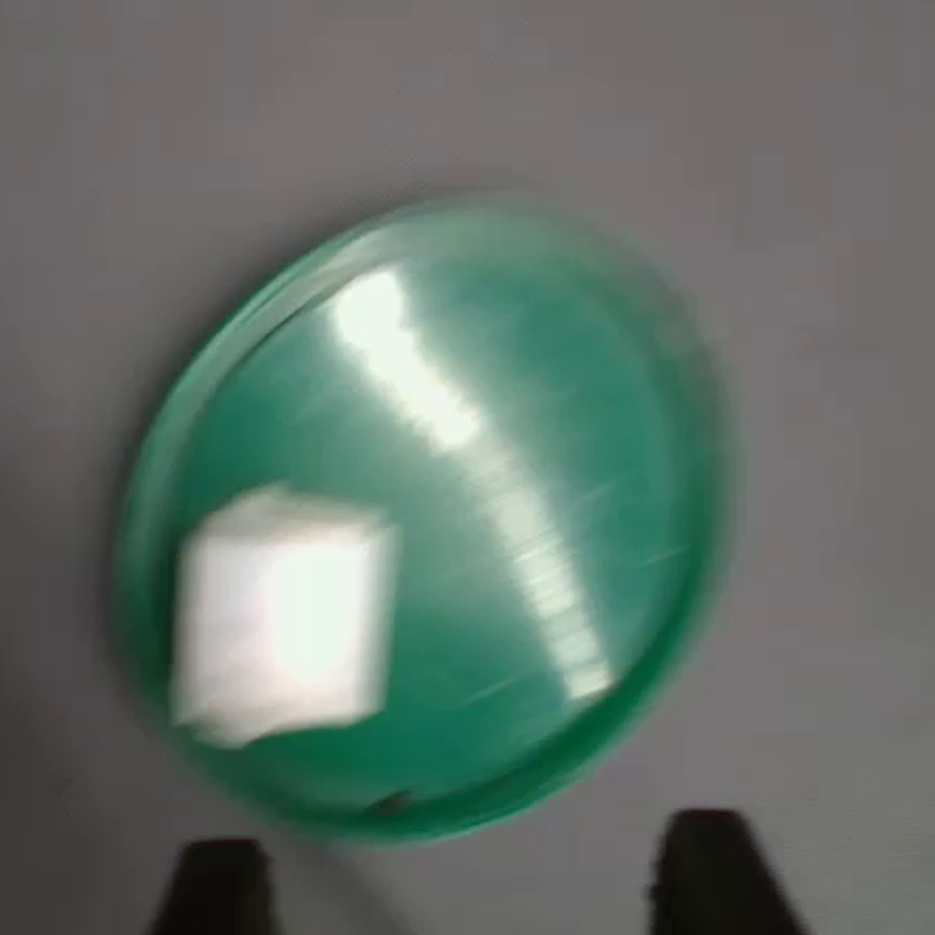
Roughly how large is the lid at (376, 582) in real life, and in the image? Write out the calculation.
True span ~ 9.8 cm
Edges: (216, 779), (639, 262)
Apparent span = sqrt((639 - 216)**2 + (779 - 262)**2) = 668 px
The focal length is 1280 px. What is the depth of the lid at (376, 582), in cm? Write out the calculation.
Depth = focal length * true span / apparent span = 1280 * 9.8 / 668 = 18.8 cm
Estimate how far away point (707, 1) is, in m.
0.192
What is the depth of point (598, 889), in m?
0.213
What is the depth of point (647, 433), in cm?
19.9
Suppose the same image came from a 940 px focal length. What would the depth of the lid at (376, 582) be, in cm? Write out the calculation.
Depth = focal length * true span / apparent span = 940 * 9.8 / 668 = 13.8 cm
